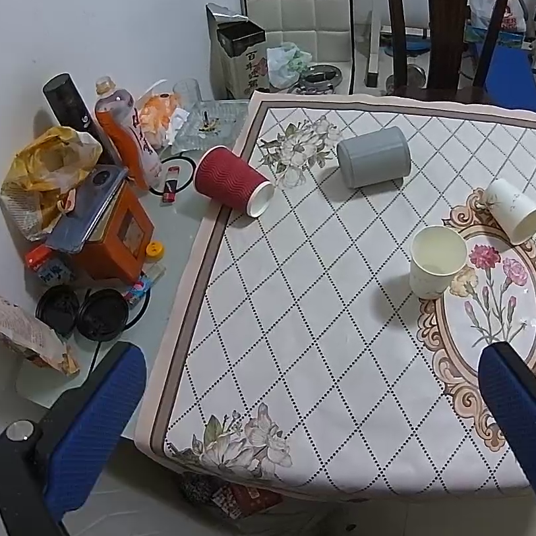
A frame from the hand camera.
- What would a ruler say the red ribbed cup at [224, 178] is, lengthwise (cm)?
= 13.0
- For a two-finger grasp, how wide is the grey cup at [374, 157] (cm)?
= 7.9
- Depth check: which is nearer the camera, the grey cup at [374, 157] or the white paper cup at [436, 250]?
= white paper cup
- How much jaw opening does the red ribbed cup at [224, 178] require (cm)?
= 7.3
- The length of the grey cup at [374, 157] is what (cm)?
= 11.4
